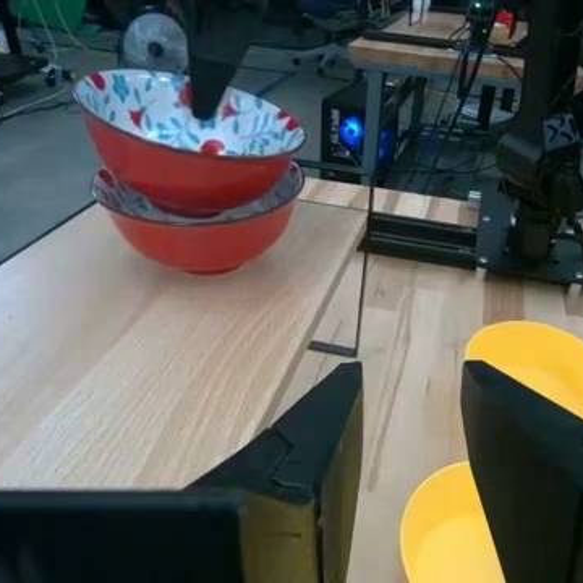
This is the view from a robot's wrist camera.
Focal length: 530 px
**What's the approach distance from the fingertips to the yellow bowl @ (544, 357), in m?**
About 0.326 m.

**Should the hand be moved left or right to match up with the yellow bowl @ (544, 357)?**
The answer is right.

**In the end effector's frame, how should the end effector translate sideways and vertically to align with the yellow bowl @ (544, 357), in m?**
Move the gripper 0.145 m to the right and 0.156 m down.

